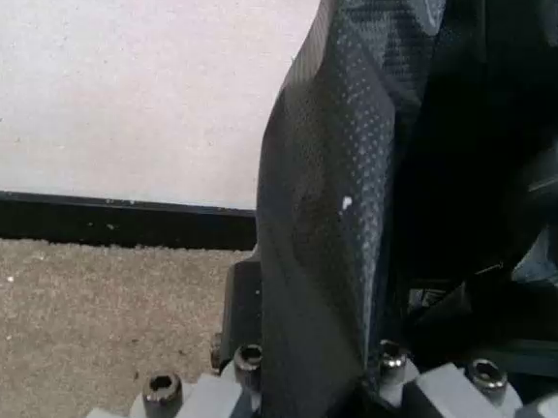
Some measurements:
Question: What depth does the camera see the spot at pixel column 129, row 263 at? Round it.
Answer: 59 centimetres.

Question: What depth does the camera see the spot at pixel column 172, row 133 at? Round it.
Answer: 54 centimetres.

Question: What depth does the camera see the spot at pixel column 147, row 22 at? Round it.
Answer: 47 centimetres.

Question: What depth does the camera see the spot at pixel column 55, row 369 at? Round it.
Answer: 49 centimetres.

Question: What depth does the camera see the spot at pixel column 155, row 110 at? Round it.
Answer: 52 centimetres.

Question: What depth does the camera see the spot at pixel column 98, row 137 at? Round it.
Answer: 53 centimetres.

